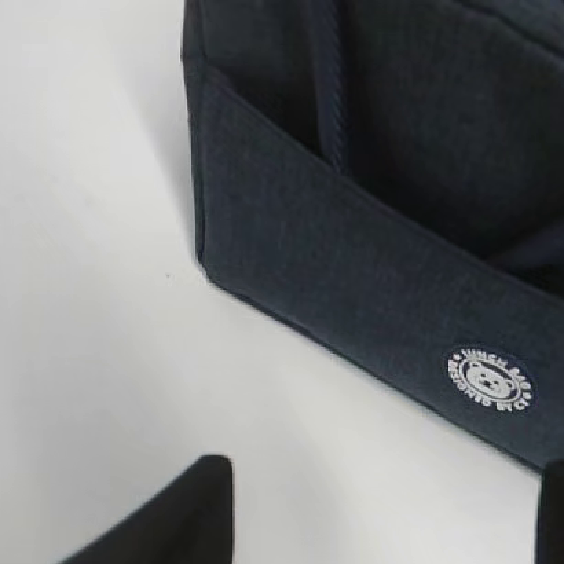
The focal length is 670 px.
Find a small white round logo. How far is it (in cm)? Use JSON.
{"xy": [486, 377], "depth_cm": 26.2}
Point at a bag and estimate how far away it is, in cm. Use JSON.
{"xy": [534, 209], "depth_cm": 20.5}
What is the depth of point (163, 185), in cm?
38.0
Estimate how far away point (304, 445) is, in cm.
31.5
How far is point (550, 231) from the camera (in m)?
0.203
